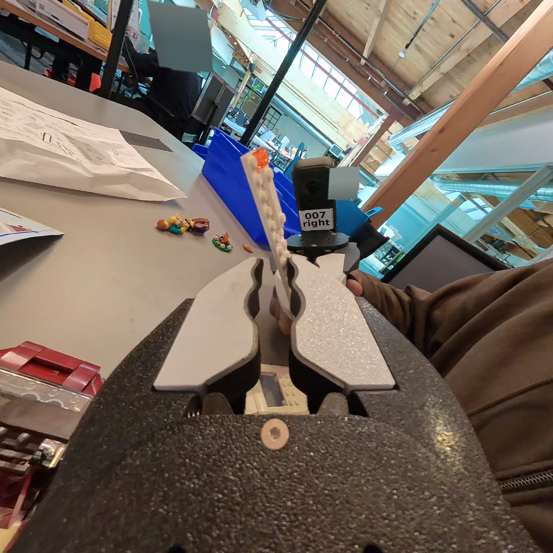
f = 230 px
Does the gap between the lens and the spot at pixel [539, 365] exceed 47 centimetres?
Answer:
no
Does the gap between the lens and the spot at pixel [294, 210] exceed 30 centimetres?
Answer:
yes
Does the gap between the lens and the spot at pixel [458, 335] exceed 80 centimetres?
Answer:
no
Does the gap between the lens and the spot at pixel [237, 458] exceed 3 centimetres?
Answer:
yes
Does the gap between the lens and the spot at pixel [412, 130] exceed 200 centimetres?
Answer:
yes
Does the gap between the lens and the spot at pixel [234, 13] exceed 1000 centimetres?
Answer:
no
